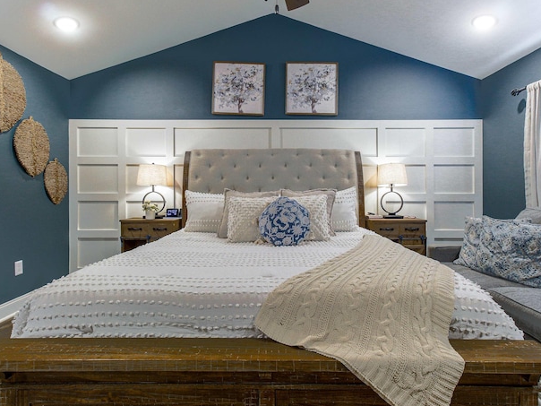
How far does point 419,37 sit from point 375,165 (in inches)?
52.1

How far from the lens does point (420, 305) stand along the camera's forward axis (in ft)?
4.09

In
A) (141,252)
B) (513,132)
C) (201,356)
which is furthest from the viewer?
(513,132)

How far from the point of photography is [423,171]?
3.90 m

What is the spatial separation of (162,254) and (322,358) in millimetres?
1094

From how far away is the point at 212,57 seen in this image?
391 cm

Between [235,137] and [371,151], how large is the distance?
151cm

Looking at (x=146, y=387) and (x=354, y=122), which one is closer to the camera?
(x=146, y=387)

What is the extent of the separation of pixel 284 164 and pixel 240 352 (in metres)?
2.67

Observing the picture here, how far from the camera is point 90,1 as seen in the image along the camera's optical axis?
9.42 ft

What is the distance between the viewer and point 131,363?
1.15 meters

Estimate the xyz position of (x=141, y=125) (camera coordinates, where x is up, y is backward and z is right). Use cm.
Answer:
(85, -391, -142)

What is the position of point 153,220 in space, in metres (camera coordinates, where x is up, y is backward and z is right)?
(-0.17, -3.54, -1.16)

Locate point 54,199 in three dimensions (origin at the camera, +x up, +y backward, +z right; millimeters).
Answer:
(37, -3670, -2216)

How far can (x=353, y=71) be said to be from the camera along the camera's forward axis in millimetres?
3892

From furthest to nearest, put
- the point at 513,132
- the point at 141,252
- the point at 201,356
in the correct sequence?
the point at 513,132 → the point at 141,252 → the point at 201,356

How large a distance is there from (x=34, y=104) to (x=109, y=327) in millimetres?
2996

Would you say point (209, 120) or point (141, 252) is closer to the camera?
point (141, 252)

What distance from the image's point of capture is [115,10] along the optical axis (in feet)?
10.0

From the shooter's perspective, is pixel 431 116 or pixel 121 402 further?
pixel 431 116

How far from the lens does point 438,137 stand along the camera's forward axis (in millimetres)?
3884

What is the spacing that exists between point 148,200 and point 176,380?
300cm

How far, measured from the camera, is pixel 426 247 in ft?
12.1
